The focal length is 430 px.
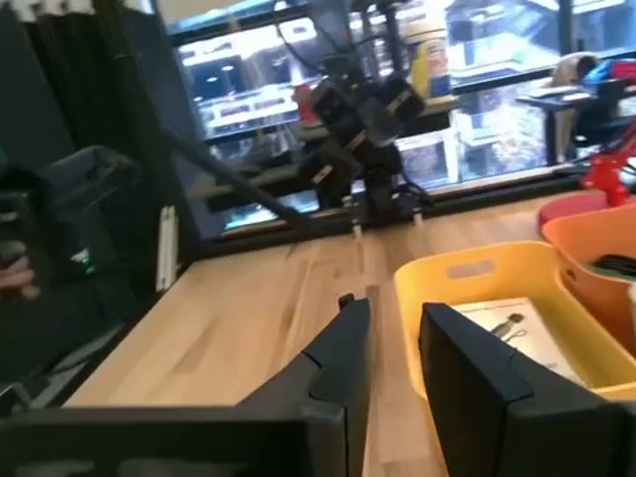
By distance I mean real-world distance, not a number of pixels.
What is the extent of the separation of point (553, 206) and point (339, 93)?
13.30 inches

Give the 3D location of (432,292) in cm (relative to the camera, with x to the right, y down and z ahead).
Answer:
(10.7, 5.0, 39.1)

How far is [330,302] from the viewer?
0.52 meters

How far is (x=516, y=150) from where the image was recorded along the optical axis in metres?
3.24

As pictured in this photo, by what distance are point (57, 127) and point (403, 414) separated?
8.078 feet

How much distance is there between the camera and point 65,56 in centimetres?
218.4

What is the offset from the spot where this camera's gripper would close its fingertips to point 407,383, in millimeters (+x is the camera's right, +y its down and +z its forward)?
(54, 102, 244)

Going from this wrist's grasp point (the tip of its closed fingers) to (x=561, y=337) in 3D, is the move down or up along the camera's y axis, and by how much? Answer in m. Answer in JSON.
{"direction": "down", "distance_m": 0.063}

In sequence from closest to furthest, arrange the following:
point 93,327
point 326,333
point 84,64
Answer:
point 326,333
point 84,64
point 93,327

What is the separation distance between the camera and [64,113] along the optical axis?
90.06 inches

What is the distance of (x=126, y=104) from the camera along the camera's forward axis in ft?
2.33

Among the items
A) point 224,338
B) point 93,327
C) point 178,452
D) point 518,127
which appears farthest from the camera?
point 518,127

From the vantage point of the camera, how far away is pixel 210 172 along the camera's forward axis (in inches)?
29.50

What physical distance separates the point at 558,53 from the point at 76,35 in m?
3.12

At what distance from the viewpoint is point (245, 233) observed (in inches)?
32.02

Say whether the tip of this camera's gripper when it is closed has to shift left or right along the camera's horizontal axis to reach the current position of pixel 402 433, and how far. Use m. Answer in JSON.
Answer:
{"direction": "right", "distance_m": 0.040}

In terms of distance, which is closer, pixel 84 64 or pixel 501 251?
pixel 501 251

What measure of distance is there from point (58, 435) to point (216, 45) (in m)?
3.56

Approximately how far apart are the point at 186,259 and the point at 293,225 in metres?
0.20

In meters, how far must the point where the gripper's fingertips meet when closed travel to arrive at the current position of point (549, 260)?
0.31

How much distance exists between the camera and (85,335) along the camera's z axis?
2.41m

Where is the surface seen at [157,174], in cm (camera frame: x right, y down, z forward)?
(-26.7, -10.7, 74.6)

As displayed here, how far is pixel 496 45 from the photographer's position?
3.12 m

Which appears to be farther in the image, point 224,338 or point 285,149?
point 285,149

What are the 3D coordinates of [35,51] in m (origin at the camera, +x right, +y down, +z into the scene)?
(-1.355, -0.903, 2.197)

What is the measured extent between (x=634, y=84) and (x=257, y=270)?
7.198ft

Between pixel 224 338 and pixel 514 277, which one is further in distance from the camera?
pixel 224 338
